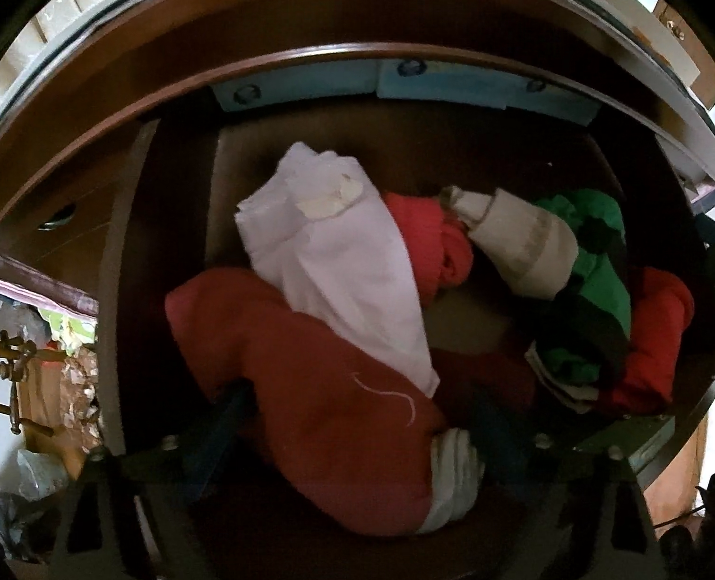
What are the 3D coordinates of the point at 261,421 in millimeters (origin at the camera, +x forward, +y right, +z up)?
(95, -36, -49)

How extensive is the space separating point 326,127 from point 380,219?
0.119 metres

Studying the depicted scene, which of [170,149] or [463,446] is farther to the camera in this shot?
[170,149]

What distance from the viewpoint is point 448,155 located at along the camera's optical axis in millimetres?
191

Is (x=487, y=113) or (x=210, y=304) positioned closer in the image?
(x=210, y=304)

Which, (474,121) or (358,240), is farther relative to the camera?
(474,121)

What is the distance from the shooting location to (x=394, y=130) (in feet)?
0.646

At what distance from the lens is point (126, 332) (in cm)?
8.3

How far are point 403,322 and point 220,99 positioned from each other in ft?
0.735

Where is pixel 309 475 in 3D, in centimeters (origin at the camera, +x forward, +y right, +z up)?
(8.0, -1.6, -6.1)

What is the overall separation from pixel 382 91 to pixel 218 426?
25.2cm

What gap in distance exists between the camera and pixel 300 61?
0.092 metres

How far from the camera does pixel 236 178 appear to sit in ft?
0.604

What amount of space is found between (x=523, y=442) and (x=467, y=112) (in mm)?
252

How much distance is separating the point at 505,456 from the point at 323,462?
5.7 cm

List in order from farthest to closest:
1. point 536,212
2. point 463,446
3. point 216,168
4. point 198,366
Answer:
point 216,168, point 536,212, point 198,366, point 463,446

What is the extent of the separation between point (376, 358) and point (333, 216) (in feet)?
0.221

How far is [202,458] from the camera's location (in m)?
0.062

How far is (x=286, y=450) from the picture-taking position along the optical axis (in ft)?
0.279

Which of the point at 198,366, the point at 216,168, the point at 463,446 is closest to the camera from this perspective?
the point at 463,446

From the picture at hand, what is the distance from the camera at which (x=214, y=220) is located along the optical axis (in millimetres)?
175

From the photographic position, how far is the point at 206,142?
171 mm

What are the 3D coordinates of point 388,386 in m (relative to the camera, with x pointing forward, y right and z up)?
(0.105, 0.012, -0.037)
